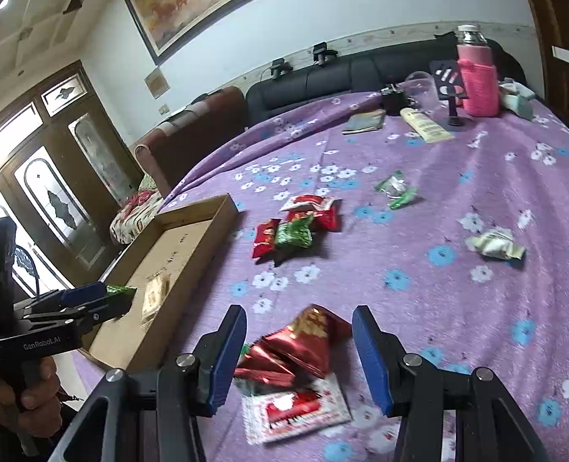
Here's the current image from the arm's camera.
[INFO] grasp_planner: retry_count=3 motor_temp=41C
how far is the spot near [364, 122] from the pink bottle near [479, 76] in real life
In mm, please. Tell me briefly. Straight line: 265 millimetres.
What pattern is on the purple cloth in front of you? It has a floral pattern with white and blue flowers.
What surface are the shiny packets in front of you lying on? They are lying on a flat surface covered with a purple cloth, which looks like a bed.
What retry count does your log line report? 3 retries
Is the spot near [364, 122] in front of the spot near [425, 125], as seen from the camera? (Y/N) N.
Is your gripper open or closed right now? It is open.
